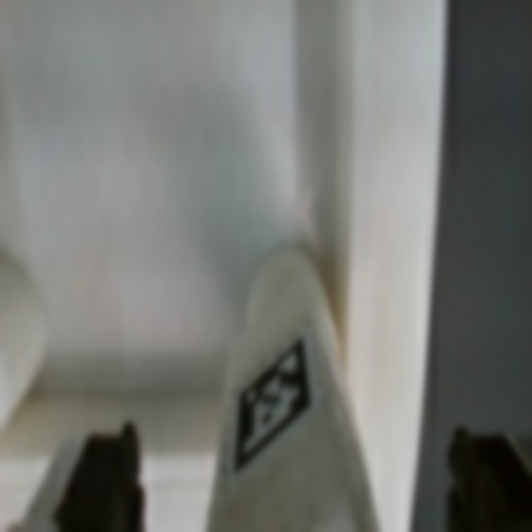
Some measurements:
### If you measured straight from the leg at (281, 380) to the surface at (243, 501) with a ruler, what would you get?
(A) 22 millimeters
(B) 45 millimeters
(A)

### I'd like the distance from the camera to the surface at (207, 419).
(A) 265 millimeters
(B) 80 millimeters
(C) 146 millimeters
(C)

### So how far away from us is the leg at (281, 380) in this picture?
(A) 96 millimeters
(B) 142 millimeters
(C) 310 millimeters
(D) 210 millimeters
(A)

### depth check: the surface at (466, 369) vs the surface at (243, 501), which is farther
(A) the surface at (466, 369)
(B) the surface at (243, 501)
(A)

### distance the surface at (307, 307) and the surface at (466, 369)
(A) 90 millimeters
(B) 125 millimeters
(A)

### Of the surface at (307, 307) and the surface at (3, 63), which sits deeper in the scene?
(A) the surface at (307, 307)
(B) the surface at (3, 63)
(B)

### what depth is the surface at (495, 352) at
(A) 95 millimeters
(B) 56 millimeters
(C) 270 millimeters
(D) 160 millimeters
(D)

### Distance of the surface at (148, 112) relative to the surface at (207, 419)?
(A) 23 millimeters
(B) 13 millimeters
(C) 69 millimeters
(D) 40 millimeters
(C)

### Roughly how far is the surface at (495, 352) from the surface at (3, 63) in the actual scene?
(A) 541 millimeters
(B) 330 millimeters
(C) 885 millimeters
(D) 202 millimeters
(D)

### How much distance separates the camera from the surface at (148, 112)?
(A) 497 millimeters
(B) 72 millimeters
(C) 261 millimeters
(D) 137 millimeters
(D)

